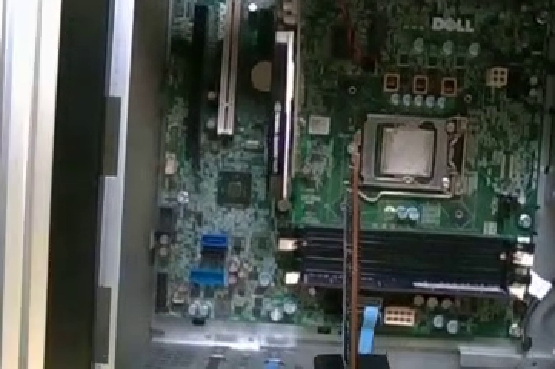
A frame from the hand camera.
Input: Compared with 4 cm, is the CPU socket wider? True or false?
Output: True
Input: For reaching the green motherboard seen at (431, 54), does the CPU socket go up or down in the picture?
Output: Up
